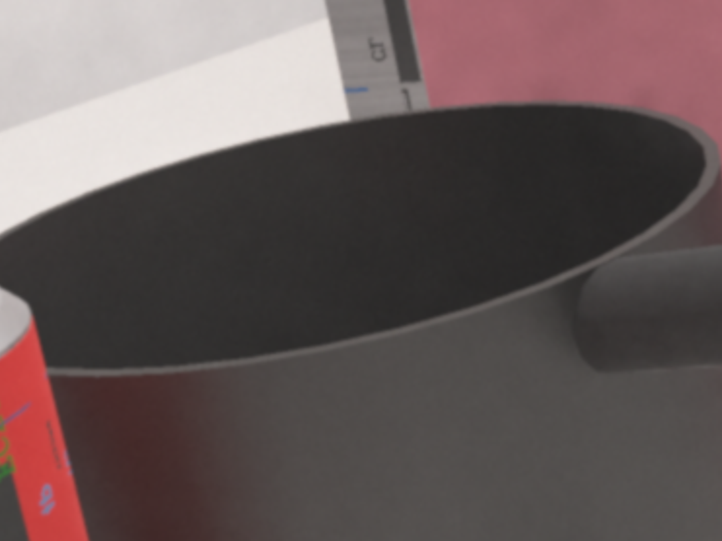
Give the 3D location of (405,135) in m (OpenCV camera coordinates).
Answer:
(0.011, -0.032, 0.676)

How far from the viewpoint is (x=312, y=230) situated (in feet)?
2.244

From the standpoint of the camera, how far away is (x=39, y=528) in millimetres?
486

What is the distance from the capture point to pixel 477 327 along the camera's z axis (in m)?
0.523

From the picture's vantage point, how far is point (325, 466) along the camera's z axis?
0.526 metres

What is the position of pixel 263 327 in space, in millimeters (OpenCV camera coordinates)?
(-23, 14, 687)

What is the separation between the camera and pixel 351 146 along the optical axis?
26.72 inches

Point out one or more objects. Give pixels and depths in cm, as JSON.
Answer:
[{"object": "pot", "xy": [541, 423], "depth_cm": 53.3}]

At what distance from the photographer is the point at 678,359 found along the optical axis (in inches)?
20.35

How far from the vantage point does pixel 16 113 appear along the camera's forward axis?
131.8 centimetres

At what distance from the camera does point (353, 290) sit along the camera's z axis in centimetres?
68.9
